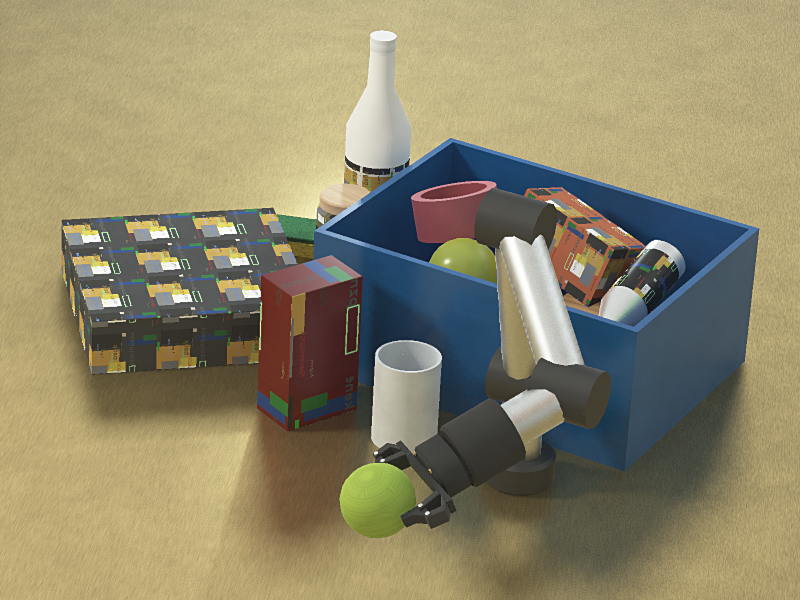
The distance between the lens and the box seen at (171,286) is 371cm.
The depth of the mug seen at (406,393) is 350cm.
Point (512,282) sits 328cm from the camera.
